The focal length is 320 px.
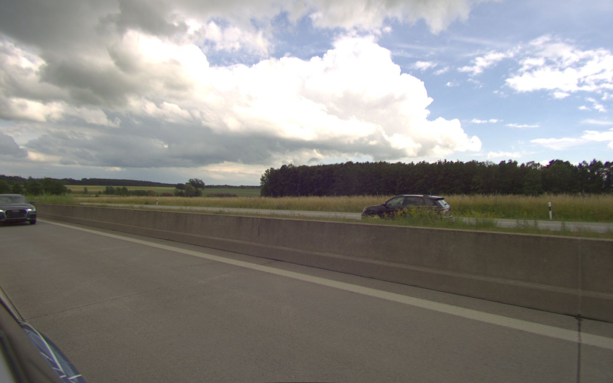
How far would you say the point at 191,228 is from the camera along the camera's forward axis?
9582 mm

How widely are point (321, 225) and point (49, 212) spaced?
74.1 feet

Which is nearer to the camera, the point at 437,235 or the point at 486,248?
the point at 486,248

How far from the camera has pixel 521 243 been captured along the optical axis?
426 centimetres

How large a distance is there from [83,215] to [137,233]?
704 cm

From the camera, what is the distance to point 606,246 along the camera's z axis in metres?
3.71

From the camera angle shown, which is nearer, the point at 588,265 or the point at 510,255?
the point at 588,265

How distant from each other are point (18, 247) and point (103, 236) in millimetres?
2631

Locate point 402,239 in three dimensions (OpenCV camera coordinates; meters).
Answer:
(1.67, 0.80, 5.30)

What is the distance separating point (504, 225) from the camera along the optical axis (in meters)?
5.96

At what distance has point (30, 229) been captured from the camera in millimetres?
14927

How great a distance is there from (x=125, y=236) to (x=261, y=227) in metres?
6.82

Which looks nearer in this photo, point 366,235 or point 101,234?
point 366,235

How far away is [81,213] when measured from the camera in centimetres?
1683

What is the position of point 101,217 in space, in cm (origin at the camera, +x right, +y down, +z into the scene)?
(-933, 124, 1482)

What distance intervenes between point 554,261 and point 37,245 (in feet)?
41.2

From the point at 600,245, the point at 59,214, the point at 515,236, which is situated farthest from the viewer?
the point at 59,214

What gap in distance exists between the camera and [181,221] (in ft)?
33.0

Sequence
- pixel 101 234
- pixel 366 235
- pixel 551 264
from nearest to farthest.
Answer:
pixel 551 264 → pixel 366 235 → pixel 101 234

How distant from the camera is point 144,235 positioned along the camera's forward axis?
454 inches

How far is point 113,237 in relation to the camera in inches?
447

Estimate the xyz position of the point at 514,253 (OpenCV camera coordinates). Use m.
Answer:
(2.85, 0.82, 4.26)

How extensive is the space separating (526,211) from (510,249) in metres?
1.89
